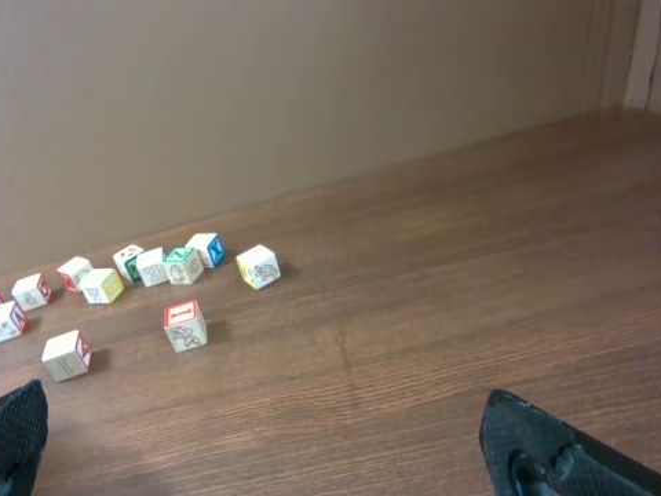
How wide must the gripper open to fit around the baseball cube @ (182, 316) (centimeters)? 3.4
